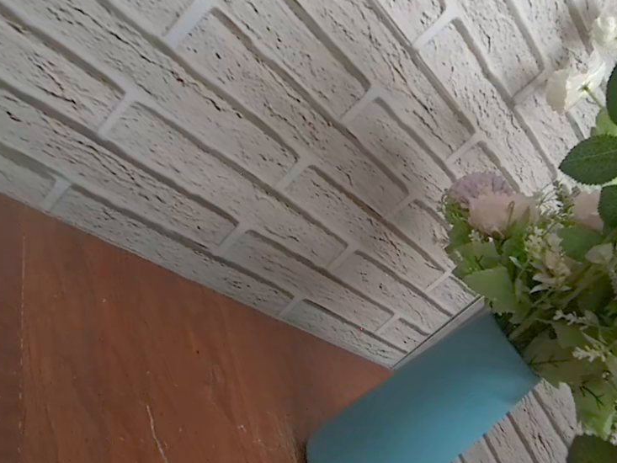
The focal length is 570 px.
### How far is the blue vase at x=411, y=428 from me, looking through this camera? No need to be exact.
47 centimetres

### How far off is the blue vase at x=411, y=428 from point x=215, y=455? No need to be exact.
16 centimetres

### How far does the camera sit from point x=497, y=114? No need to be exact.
62 centimetres

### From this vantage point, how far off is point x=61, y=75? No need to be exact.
45 centimetres

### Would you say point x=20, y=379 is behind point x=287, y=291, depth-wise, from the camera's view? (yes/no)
No

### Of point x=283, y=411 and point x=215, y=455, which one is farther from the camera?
Point x=283, y=411

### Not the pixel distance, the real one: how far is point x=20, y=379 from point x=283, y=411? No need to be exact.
26 centimetres

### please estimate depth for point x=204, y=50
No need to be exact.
47 centimetres

